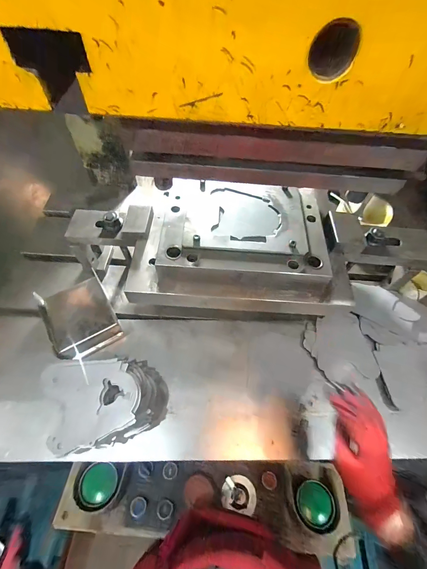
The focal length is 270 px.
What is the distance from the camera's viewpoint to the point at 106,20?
0.426 feet

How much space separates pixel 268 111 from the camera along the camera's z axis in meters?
0.162

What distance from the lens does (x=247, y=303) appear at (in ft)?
1.696

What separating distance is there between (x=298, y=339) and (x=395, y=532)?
1.094 feet

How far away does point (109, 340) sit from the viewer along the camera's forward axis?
1.957 ft

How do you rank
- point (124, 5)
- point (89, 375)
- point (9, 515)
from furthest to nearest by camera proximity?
point (9, 515) > point (89, 375) > point (124, 5)

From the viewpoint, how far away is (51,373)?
439 mm

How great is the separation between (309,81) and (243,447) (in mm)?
553

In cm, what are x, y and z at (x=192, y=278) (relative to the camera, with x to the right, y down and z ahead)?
(-3.8, -1.2, 48.1)

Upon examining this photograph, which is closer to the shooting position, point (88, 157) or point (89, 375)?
point (89, 375)

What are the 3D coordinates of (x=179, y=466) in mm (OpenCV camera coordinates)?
(-69, 365, 534)

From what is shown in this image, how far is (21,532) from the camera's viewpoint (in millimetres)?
361

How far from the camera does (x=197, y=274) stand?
477 mm

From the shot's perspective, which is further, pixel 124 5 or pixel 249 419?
pixel 249 419

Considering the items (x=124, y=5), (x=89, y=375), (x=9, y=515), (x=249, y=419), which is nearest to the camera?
(x=124, y=5)

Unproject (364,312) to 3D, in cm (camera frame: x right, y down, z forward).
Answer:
(37.2, 7.0, 65.4)

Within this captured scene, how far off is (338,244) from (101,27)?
525mm

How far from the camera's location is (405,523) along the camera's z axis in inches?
12.59

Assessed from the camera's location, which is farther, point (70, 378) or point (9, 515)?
point (9, 515)

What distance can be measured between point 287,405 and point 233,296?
0.255 m

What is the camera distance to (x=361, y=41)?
0.134 m

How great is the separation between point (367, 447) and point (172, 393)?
34.3 centimetres

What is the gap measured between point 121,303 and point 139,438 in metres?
0.292
